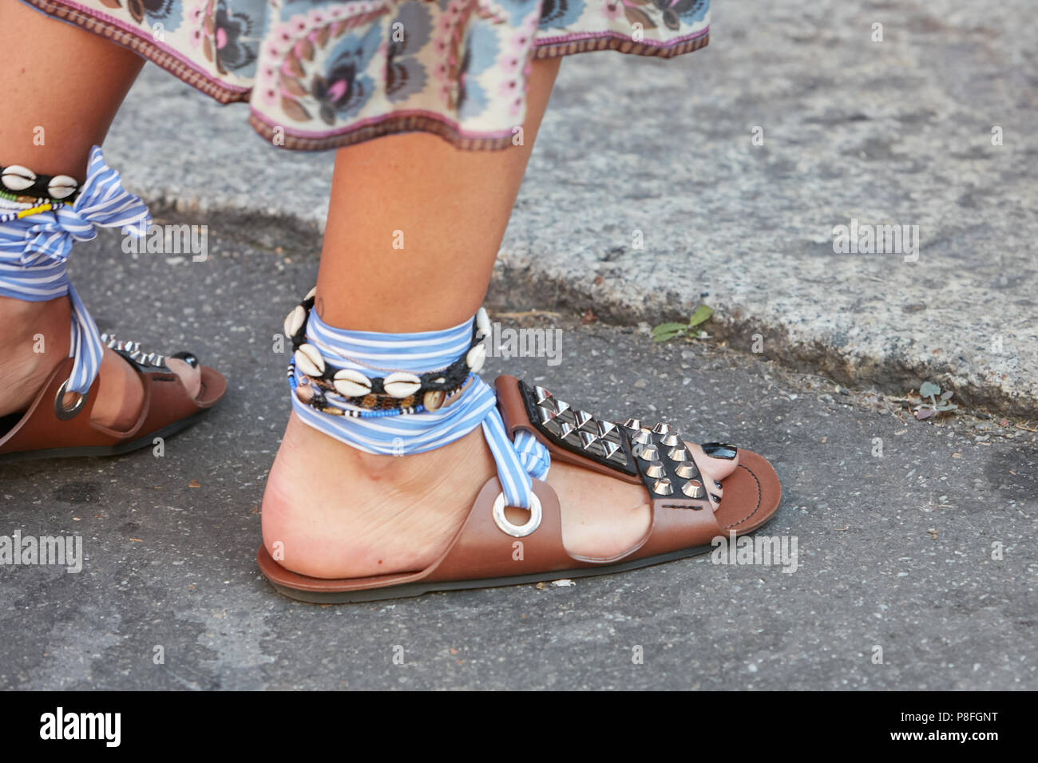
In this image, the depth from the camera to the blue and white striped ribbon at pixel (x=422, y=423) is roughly 76.1 centimeters.
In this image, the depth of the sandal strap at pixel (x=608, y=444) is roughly 83.7 centimeters.
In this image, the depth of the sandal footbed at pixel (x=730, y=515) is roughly 83.5 centimeters.
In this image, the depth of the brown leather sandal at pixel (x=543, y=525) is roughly 79.3 centimeters.
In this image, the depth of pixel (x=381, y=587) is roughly 78.6 centimeters.
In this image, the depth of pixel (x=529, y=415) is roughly 82.2 centimeters.
